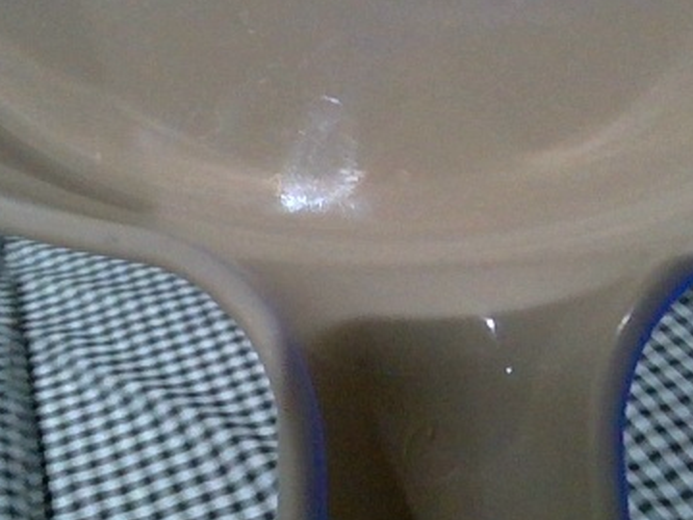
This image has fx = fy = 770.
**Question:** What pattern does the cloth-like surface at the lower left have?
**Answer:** It has a small dark-and-white checked pattern.

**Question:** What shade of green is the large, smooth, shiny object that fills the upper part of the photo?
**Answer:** It isn't green; it is a tan or brownish colour.

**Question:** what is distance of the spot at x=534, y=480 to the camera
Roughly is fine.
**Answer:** Around 0.07 m

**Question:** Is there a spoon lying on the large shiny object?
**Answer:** No, there isn't.

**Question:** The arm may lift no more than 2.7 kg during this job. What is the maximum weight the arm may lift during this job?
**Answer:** 2.7 kg

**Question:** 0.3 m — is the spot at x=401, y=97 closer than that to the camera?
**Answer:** Yes

